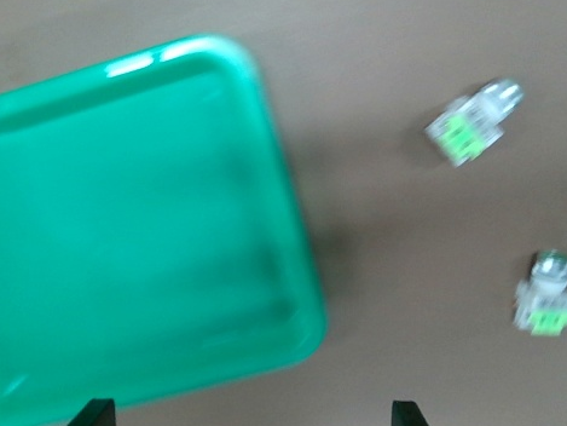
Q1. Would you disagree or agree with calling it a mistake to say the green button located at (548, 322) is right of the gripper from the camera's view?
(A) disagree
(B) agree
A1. (A) disagree

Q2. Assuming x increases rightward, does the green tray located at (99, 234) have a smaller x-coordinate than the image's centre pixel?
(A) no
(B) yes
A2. (B) yes

